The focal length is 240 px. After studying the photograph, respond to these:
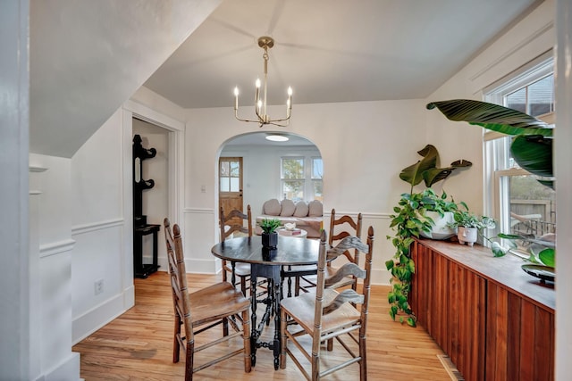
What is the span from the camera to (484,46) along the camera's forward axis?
1.91 m

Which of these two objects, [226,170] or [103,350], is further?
[226,170]

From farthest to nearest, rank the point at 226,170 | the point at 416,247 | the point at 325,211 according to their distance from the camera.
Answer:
1. the point at 226,170
2. the point at 325,211
3. the point at 416,247

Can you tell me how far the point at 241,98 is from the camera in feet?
10.3

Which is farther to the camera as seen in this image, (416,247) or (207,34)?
(416,247)

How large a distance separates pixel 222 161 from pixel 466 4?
671 cm

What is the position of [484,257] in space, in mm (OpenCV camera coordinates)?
(1311, 442, 1602)

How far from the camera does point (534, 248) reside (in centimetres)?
129

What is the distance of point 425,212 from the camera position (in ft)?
6.75

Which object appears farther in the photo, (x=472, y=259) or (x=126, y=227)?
(x=126, y=227)

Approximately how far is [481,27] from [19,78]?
2365 millimetres

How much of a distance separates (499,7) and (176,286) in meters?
2.61

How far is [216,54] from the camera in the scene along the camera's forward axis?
2.06 meters

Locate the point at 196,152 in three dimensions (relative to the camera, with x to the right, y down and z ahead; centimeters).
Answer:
(-131, -56, 355)

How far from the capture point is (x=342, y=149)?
328 centimetres

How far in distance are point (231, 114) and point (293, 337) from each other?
9.54ft

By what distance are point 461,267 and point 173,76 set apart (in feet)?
9.63

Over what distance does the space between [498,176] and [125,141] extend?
3341mm

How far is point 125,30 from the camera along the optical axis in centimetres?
111

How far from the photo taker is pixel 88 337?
2.01 m

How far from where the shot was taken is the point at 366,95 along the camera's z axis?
3014mm

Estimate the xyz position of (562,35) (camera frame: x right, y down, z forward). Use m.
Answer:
(0.45, -0.25, 0.39)

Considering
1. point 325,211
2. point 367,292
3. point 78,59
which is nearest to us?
point 78,59
